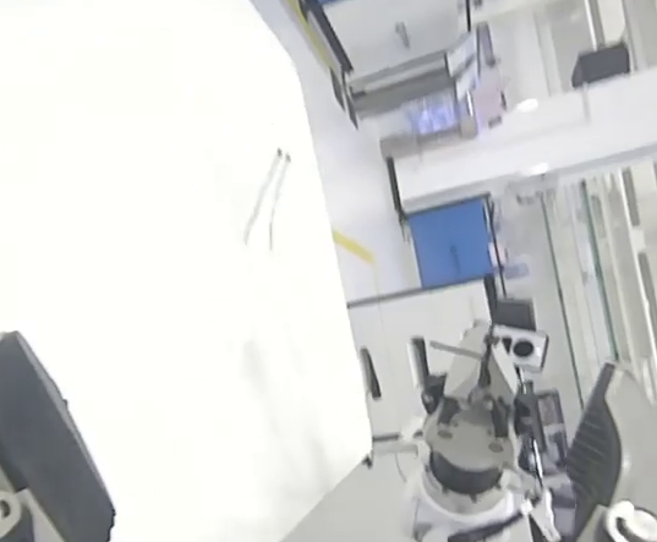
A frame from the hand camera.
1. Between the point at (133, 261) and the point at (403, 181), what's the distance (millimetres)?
3609 mm
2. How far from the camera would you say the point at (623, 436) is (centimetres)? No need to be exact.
9 cm
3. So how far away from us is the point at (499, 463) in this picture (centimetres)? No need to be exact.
43 cm
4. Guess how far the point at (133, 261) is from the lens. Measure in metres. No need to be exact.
0.34 m
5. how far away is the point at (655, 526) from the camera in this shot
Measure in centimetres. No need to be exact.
8 cm
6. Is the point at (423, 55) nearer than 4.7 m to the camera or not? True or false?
True
